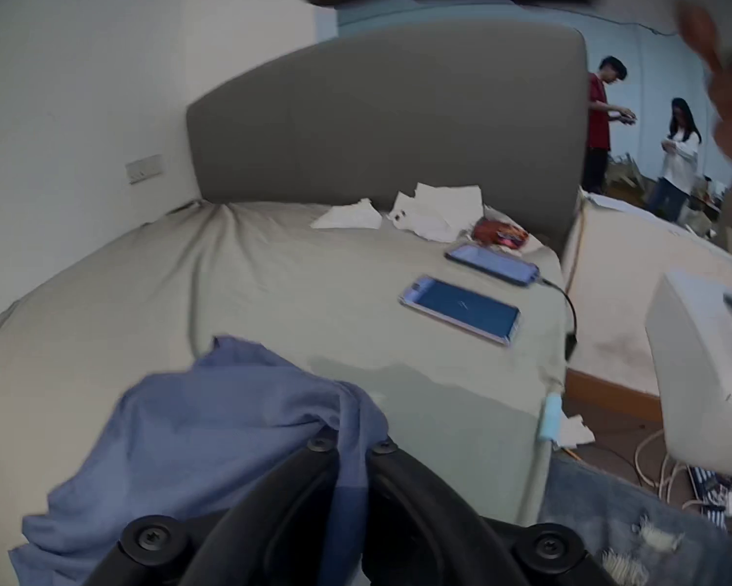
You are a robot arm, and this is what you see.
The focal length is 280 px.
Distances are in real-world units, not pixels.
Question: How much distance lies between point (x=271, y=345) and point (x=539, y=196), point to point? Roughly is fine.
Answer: Somewhere around 573 mm.

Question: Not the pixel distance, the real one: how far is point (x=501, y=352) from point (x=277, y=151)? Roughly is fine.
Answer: approx 824 mm

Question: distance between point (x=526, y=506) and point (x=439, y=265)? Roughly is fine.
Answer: It comes to 360 mm.

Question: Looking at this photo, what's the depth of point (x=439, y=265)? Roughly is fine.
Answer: Approximately 439 mm.

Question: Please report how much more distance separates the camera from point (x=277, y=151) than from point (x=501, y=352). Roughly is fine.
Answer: I'd say 496 mm.

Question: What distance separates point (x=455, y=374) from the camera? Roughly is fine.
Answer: The depth is 255 mm.

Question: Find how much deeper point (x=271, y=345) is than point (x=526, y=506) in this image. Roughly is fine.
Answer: Just about 168 mm.

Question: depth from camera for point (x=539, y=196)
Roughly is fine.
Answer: The depth is 491 mm.

